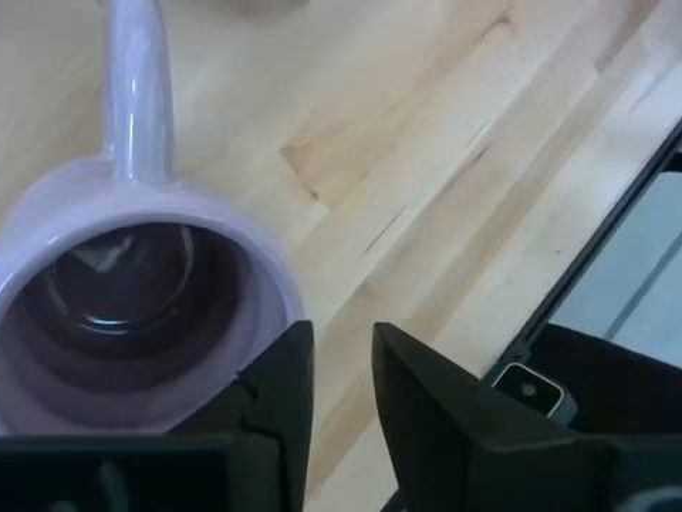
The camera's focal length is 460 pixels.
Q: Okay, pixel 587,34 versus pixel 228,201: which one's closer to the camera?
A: Pixel 228,201.
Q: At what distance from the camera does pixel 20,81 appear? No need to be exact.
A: Around 16 cm.
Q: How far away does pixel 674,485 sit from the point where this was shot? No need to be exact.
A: Around 4 cm.
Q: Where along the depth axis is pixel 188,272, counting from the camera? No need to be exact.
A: Around 19 cm.
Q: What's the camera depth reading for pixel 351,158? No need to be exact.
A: Around 24 cm.
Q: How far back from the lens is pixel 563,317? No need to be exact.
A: Around 37 cm.
